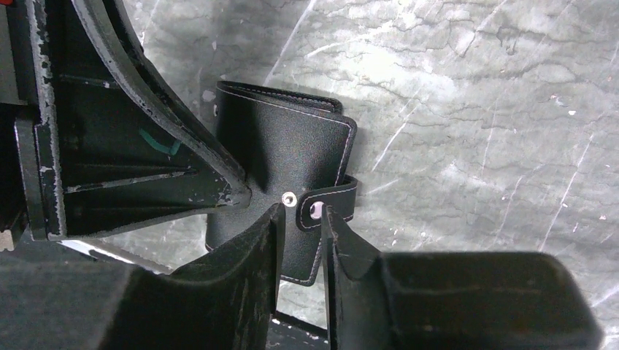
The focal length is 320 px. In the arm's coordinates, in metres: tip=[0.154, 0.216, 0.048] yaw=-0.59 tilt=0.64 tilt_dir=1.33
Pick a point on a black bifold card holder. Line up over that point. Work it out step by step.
Black bifold card holder: pixel (285, 131)
Where the gripper would land: (307, 207)
Gap right in the image ≈ -0.016 m
Gap up in the image ≈ 0.035 m
Image right, in the arm's axes = (cos(yaw), sin(yaw)) = (cos(-0.59), sin(-0.59)) = (0.831, -0.556)
Image up, in the arm's axes = (-sin(yaw), cos(yaw)) = (0.556, 0.831)
Move = gap right × image right + gap up × image up = -0.016 × (0.831, -0.556) + 0.035 × (0.556, 0.831) = (0.006, 0.038) m
New position = tip + move = (0.154, 0.216) + (0.006, 0.038) = (0.160, 0.254) m
Length of the move = √(0.006² + 0.038²) = 0.038 m
Lined up to begin with (within 0.02 m)? 0.038 ≥ 0.02, so no
